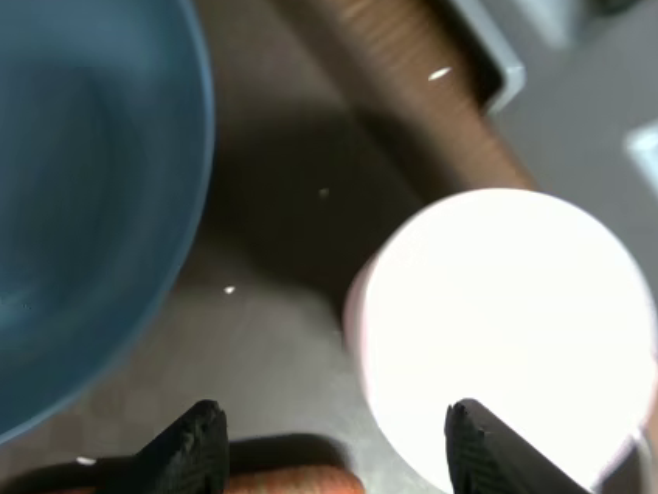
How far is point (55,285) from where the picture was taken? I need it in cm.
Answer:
approx. 18.6 centimetres
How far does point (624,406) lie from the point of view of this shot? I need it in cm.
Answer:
approx. 12.4 centimetres
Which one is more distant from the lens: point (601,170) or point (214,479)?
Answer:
point (601,170)
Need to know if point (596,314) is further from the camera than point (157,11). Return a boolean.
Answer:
false
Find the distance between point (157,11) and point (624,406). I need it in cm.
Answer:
approx. 18.0 centimetres
